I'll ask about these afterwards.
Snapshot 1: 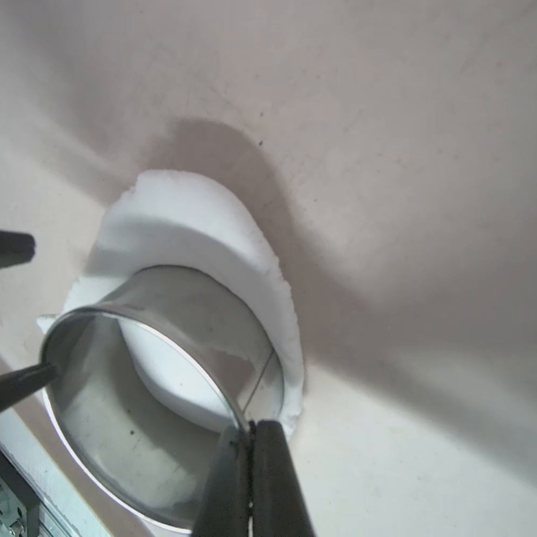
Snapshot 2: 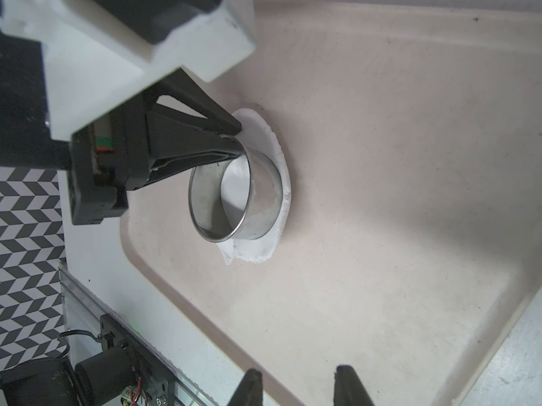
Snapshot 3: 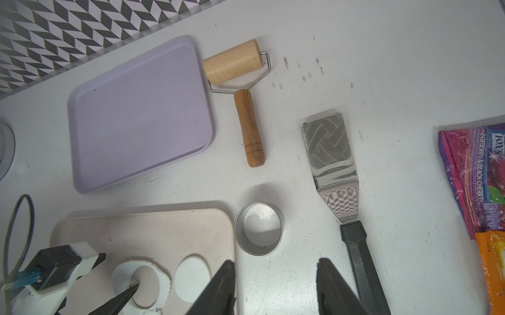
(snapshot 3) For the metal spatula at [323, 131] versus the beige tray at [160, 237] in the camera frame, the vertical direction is up.
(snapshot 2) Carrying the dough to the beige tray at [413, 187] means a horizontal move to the right in the frame.
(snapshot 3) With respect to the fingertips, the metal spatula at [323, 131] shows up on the right side of the frame.
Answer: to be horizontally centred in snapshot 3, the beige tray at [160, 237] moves right.
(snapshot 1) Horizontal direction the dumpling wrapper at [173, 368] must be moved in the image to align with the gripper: right.
